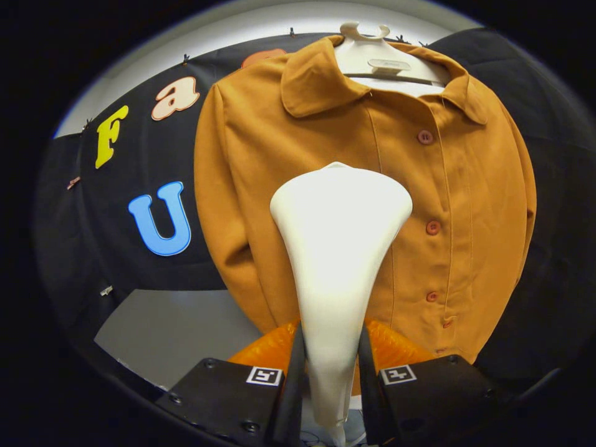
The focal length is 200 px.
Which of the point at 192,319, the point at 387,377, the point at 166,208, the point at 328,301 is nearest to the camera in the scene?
the point at 387,377

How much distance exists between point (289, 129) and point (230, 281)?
0.605ft

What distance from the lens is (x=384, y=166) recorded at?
0.573ft

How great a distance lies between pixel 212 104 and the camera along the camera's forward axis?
7.11 inches

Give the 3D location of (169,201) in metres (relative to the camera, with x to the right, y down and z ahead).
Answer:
(-0.529, -0.105, 0.707)

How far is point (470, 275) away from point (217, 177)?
322 millimetres

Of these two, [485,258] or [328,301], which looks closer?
[328,301]

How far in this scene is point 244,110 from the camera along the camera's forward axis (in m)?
0.175

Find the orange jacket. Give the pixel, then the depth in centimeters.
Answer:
(409, 177), 17.3 centimeters

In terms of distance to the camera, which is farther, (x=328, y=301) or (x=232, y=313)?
(x=232, y=313)

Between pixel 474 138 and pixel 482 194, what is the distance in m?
0.080

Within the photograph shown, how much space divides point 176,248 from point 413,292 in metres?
0.872

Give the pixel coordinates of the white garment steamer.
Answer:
[337, 248]

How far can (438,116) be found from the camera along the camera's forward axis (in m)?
0.147

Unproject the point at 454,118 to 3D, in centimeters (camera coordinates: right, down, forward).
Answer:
(16.5, -14.0, 14.6)

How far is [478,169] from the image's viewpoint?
15.8 centimetres

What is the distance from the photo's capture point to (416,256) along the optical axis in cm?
18.9

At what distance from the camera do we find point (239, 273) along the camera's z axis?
0.669ft

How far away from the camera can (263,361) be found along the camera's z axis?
0.257 feet
